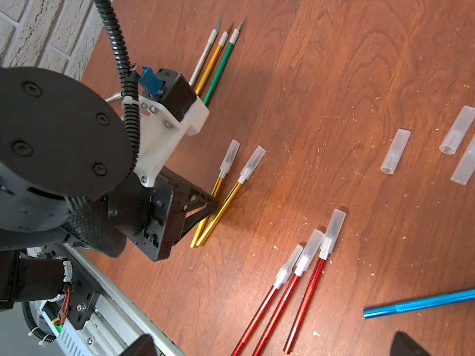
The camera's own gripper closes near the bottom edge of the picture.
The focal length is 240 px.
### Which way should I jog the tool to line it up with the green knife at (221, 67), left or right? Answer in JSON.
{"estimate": "left"}

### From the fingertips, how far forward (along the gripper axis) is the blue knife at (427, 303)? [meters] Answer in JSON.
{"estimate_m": 0.08}

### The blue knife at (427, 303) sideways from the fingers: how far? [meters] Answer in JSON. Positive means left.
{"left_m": -0.12}

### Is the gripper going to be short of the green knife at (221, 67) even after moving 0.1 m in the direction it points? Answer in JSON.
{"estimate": true}

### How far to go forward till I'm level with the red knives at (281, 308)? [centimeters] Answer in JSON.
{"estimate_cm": 12}

